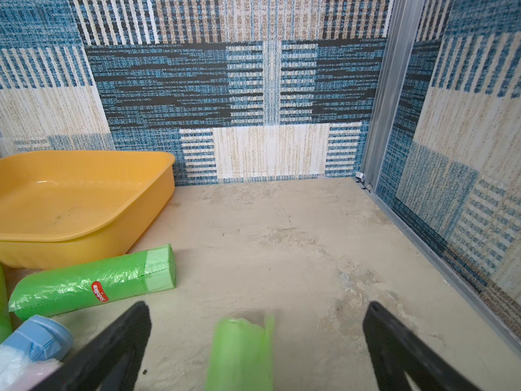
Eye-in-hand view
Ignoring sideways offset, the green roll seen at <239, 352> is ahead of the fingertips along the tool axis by 3.5 centimeters.
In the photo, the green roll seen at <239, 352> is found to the left of the gripper.
